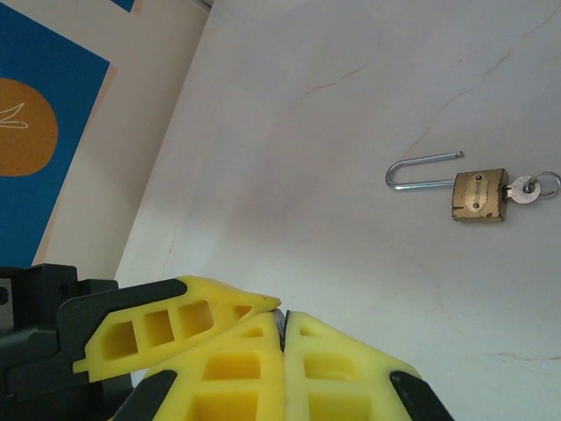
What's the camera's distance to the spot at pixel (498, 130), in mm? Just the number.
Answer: 210
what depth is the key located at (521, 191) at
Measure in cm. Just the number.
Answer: 18.5
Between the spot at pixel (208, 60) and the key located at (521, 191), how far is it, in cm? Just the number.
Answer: 58.2
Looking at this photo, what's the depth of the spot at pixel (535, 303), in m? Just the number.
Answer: 0.171
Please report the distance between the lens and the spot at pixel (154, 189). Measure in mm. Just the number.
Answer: 628
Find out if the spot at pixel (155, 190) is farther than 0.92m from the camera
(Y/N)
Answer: N
